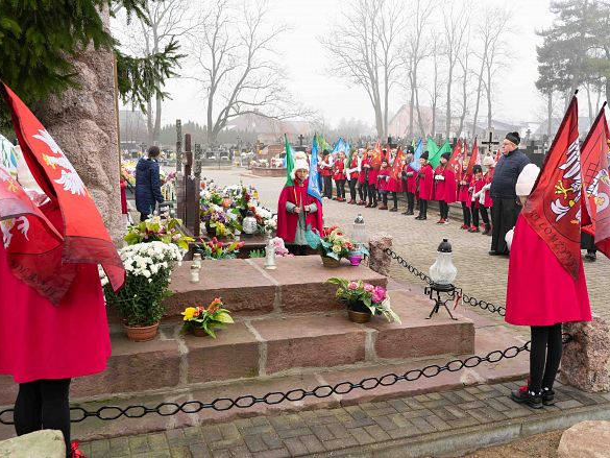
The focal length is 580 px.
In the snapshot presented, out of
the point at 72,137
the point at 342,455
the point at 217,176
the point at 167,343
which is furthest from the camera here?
the point at 217,176

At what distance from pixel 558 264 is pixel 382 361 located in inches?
68.1

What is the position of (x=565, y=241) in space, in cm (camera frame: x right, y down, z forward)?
(179, 9, 392)

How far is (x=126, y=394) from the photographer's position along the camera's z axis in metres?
4.27

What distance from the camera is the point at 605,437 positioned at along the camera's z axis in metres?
3.36

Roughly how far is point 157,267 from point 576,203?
3068 mm

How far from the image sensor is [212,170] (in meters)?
42.3

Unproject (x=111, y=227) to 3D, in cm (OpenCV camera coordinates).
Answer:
(-201, -1, 618)

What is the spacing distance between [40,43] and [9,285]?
101 inches

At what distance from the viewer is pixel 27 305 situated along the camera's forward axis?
283cm

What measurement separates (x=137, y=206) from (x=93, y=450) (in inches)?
360

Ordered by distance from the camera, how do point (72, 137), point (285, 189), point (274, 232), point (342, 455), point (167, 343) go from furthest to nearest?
point (274, 232), point (285, 189), point (72, 137), point (167, 343), point (342, 455)

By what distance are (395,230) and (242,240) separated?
227 inches

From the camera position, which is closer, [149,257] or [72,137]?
[149,257]

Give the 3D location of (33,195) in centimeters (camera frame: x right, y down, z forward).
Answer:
(-131, -16, 288)

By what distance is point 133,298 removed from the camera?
4.43 m

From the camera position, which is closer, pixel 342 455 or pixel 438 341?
pixel 342 455

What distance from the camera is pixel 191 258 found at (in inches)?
309

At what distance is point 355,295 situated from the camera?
5.07 m

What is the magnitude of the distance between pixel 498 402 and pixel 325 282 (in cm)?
183

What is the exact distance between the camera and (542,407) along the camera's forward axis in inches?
165

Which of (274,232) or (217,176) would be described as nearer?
(274,232)

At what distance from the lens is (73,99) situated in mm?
5779
